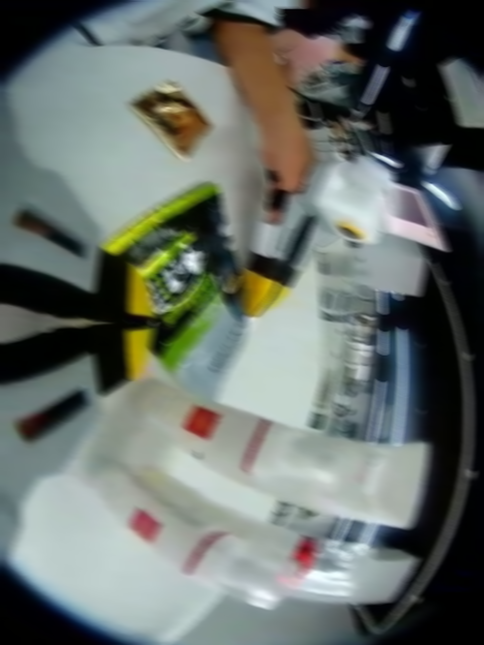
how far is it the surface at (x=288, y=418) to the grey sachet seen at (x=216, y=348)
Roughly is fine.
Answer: That's roughly 411 mm.
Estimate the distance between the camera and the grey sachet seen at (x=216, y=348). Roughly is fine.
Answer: Estimated at 193 mm.
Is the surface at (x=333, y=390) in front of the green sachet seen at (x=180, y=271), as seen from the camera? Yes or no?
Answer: No.
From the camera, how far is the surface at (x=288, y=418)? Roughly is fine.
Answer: Roughly 510 mm.
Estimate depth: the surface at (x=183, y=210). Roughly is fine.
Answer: Somewhere near 136 mm.
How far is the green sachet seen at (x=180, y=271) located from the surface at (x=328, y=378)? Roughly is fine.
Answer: It's about 2849 mm.
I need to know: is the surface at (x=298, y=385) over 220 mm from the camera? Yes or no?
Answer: Yes.
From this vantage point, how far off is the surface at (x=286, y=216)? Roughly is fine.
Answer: That's 178 mm.
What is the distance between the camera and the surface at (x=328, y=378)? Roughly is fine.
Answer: Looks like 2624 mm.
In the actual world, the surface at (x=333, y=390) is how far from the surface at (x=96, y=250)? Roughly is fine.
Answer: The distance is about 3012 mm.
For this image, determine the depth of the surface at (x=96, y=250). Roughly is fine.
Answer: I'd estimate 65 mm.
